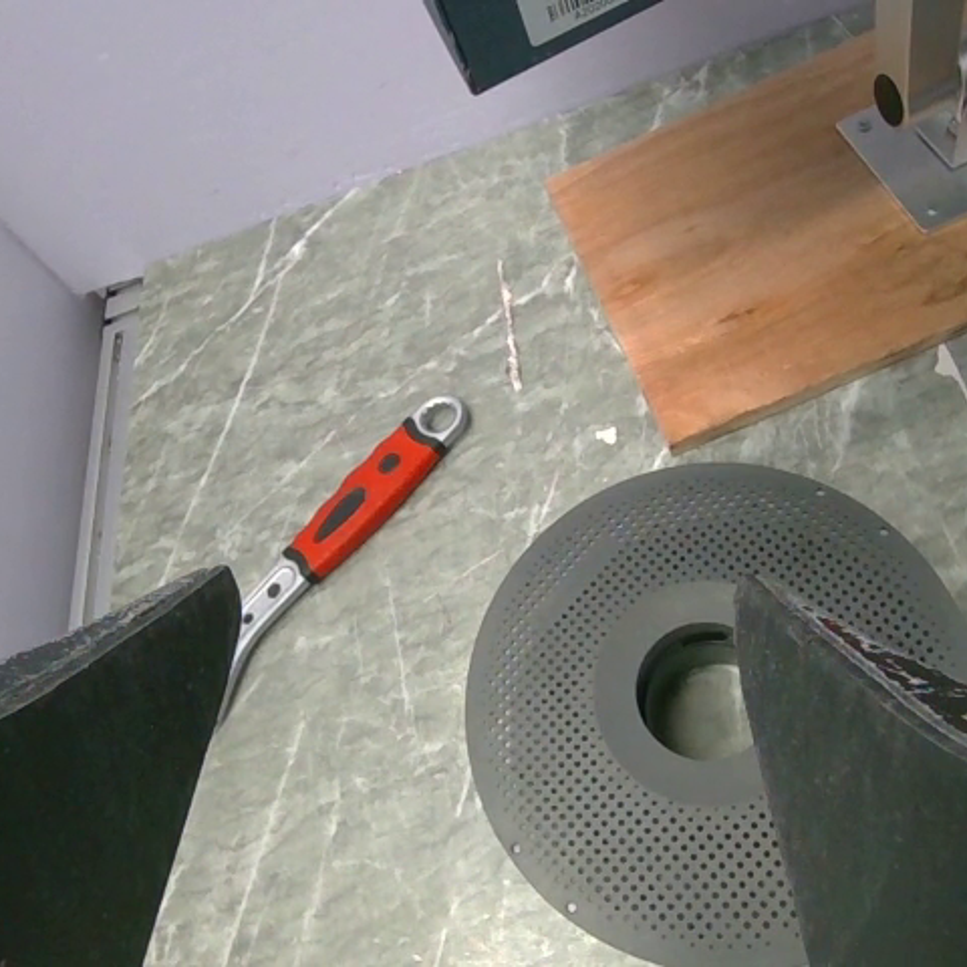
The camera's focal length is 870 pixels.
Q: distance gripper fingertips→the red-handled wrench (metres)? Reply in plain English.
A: 0.355 metres away.
